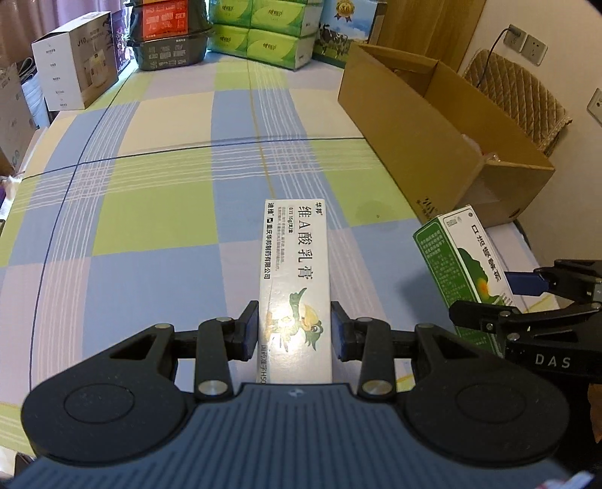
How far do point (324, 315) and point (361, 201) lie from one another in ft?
0.768

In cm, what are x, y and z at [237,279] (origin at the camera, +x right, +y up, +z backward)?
(-5.5, -3.8, -26.0)

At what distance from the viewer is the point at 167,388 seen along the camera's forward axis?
5.6 centimetres

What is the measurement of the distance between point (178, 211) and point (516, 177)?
0.400 m

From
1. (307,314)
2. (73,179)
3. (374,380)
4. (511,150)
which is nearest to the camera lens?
(374,380)

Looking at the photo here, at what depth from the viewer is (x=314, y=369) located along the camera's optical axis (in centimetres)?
12.6

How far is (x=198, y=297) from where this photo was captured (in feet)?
0.798

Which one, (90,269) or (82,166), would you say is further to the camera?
(82,166)

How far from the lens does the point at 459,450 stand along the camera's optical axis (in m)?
0.035

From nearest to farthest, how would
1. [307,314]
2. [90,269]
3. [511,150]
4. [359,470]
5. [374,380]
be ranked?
[359,470] → [374,380] → [307,314] → [90,269] → [511,150]

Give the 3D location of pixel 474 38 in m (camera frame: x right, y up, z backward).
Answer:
(0.671, 0.756, -0.684)

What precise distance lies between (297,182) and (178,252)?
17.0 cm

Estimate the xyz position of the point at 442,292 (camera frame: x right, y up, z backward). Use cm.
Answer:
(10.7, -3.9, -18.3)

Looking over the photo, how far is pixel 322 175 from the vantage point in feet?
1.196

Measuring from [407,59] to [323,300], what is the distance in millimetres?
515

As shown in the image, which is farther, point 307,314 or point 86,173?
point 86,173

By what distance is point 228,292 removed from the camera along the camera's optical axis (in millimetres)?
251

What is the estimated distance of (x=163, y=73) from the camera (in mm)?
505

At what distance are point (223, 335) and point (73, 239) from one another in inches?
11.39

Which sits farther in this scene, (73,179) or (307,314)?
(73,179)

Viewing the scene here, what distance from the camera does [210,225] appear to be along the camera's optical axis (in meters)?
0.293

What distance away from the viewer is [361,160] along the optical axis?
0.396 meters

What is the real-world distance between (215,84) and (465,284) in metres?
0.543
